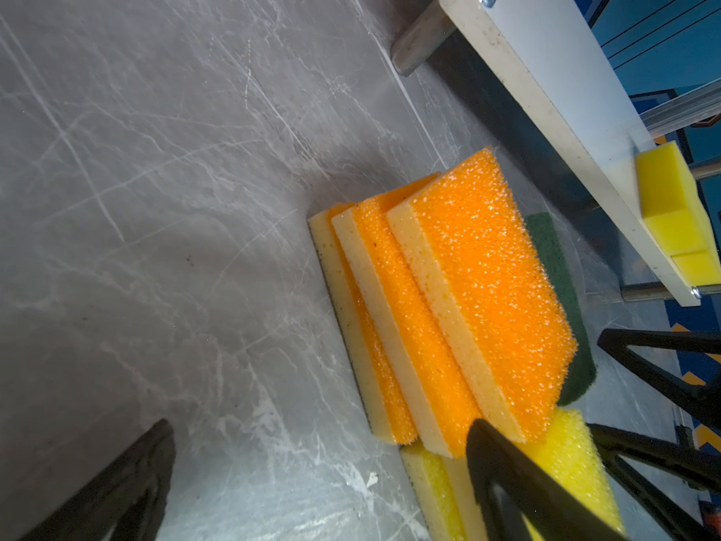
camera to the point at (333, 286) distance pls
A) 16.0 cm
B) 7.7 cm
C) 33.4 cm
A) 16.0 cm
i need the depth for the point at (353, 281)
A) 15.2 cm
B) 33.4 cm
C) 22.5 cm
A) 15.2 cm
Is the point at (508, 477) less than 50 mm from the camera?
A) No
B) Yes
A) No
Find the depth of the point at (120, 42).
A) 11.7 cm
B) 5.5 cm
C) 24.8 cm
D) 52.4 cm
A) 11.7 cm
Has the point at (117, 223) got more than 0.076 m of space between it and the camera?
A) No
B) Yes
B) Yes
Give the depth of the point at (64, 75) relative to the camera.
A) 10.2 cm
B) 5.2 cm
A) 10.2 cm
